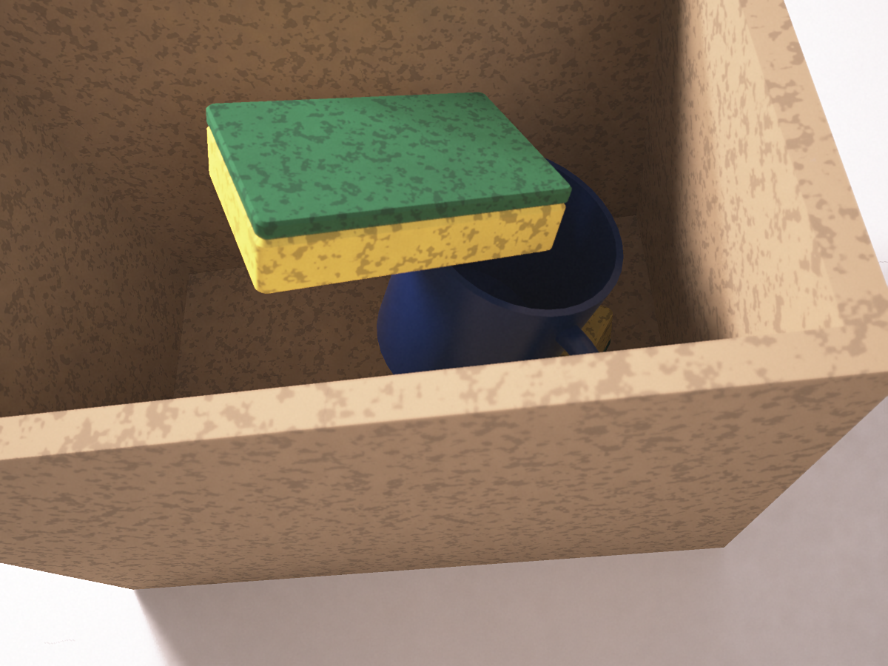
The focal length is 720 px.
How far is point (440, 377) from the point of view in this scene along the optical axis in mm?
161

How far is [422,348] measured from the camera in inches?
11.62

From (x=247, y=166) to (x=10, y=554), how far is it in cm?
18.6

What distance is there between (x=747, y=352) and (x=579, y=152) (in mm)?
238

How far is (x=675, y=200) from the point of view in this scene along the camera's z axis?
307 mm

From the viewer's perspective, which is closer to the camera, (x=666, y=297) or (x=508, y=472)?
(x=508, y=472)

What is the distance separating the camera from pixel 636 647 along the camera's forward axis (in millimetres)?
328

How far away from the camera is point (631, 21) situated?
0.30 meters

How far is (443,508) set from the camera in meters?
0.24

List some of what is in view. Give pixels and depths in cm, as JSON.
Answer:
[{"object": "sponge", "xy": [377, 186], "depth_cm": 21.5}]

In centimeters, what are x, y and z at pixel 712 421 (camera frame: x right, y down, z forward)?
(6.3, 2.1, 16.9)

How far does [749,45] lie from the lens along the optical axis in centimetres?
18.9

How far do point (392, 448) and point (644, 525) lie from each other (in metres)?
0.14

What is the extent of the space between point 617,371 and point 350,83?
0.718 feet

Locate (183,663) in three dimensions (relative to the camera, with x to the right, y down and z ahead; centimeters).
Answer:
(-13.0, 16.4, 35.9)

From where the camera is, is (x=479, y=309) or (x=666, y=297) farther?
(x=666, y=297)

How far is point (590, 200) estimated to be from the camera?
0.981 ft
